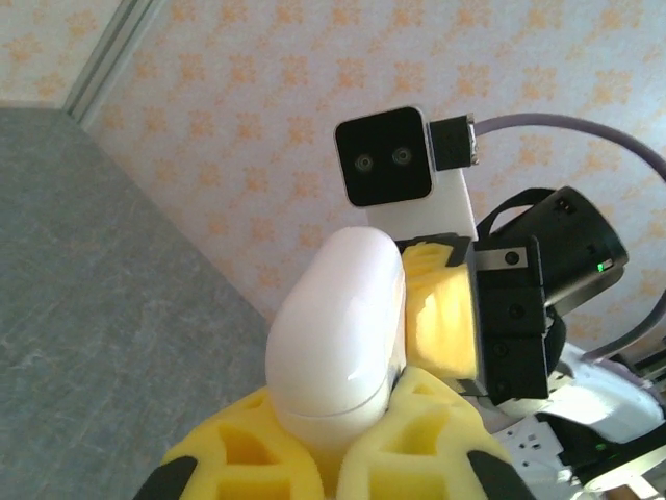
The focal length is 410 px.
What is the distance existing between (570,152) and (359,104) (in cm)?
33.8

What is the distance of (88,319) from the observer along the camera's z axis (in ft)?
1.672

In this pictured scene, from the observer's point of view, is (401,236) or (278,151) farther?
(278,151)

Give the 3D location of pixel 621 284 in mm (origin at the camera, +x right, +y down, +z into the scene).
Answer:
(489, 56, 675)

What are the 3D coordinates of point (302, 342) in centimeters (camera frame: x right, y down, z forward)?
(-0.4, 1.5, 7.0)

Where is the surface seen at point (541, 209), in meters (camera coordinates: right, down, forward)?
(0.124, -0.024, 0.237)

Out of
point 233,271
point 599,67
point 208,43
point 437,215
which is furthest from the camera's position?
point 233,271

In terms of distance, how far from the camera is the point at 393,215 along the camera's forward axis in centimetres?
20.0

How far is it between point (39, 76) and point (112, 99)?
12.0cm

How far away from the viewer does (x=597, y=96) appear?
1.932 ft

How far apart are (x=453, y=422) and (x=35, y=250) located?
1.961ft

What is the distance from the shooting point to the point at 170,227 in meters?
0.741

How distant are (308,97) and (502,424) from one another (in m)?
0.550

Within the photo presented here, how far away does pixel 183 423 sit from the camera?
51.0 centimetres

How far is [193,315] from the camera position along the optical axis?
0.640 metres

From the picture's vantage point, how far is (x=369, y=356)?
2.75 inches

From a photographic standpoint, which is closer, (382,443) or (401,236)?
(382,443)

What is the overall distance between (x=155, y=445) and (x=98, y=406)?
7.8 centimetres

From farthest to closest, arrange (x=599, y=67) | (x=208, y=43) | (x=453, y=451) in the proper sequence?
(x=208, y=43) → (x=599, y=67) → (x=453, y=451)

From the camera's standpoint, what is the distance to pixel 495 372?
0.165 metres

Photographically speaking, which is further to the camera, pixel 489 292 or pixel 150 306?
pixel 150 306

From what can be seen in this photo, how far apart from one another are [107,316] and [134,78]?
45.6 centimetres

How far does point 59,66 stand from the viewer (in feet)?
2.234
